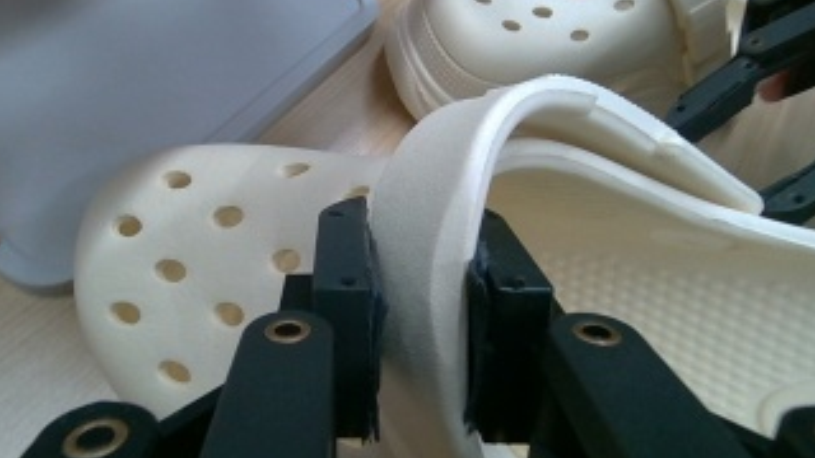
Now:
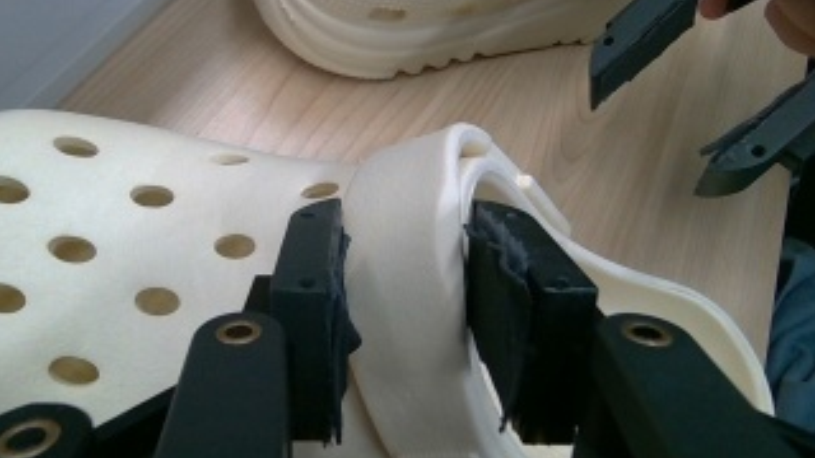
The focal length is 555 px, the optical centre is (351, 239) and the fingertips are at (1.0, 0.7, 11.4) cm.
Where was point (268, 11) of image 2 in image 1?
[406, 92]
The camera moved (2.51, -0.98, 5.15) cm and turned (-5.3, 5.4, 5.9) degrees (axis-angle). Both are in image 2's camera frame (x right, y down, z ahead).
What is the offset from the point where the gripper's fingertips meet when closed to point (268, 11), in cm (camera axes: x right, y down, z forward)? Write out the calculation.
Same point in image 1: (406, 92)
Lens distortion: small
Without the rotation = (406, 92) rotated by (5.3, -5.4, -5.9) degrees = (336, 34)
Disparity in x = 336 - 268 = 68 px
Pixels from centre = 336 - 351 = -15 px
Depth = (focal length × move right - pixels from centre × move ahead) / disparity = (555 × 2.51 - (-15) × 5.15) / 68 = (1393.05 - (-77.25)) / 68 = 1470.3 / 68 = 21.6 cm
Right of the camera = (x - centre x) × depth / focal length = (268 - 351) × 21.6 / 555 = -3.2 cm
Down from the camera = (y - centre y) × depth / focal length = (11 - 239) × 21.6 / 555 = -8.9 cm
Offset = (right, down, depth) - fingertips = (-3.2, -8.9, 21.6) - (1.0, 0.7, 11.4) = (-4.2, -9.6, 10.2) cm
Between the fingers? no
